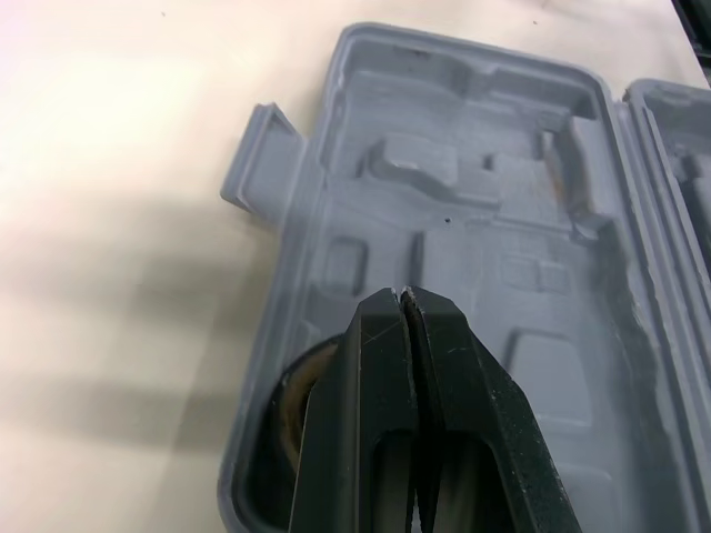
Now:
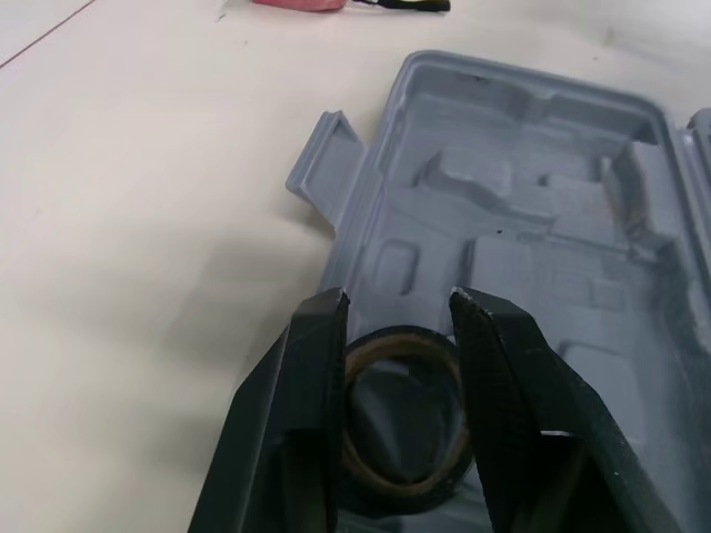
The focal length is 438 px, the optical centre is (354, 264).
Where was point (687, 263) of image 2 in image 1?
[625, 241]
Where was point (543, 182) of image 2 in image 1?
[488, 165]
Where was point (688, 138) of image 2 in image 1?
[624, 111]
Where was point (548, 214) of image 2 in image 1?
[494, 199]
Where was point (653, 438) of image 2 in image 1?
[598, 417]
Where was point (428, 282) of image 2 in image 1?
[379, 281]
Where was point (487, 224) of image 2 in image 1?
[434, 213]
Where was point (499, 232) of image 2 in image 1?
[447, 221]
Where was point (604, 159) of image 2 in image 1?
[546, 134]
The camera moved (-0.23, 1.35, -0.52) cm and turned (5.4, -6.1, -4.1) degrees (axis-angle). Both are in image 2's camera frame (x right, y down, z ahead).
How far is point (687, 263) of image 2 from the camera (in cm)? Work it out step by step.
Same point in image 1: (625, 241)
Lens distortion: small
Corrected for the turn = (625, 241) rotated by (-5.4, 6.1, 4.1) degrees = (694, 305)
Parallax in y = 305 - 263 = 42 px
Pixels from centre = 305 - 264 = 41 px
Depth = (focal length * move down - pixels from centre * move ahead) / parallax = (438 * 1.35 - 41 * (-0.52)) / 42 = (591.3 - (-21.32)) / 42 = 612.62 / 42 = 14.6 cm
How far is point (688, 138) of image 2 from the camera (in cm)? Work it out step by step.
Same point in image 1: (624, 111)
Lens distortion: small
Corrected for the turn = (624, 111) rotated by (-5.4, 6.1, 4.1) degrees = (694, 168)
Parallax in y = 168 - 138 = 30 px
Pixels from centre = 168 - 264 = -96 px
Depth = (focal length * move down - pixels from centre * move ahead) / parallax = (438 * 1.35 - (-96) * (-0.52)) / 30 = (591.3 - 49.92) / 30 = 541.38 / 30 = 18.0 cm
